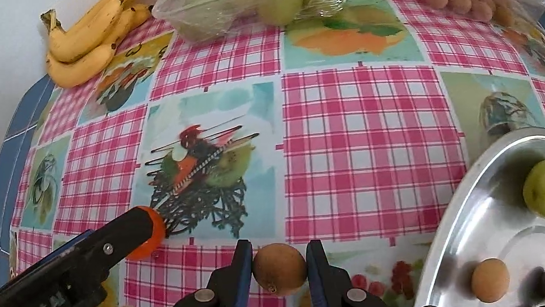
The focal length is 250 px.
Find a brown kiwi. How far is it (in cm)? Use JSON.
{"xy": [278, 264], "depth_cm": 10.9}
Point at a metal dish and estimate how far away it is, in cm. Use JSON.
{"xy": [485, 222], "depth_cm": 11.7}
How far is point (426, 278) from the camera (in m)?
0.092
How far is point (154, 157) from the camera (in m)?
0.185
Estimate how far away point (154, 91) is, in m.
0.210
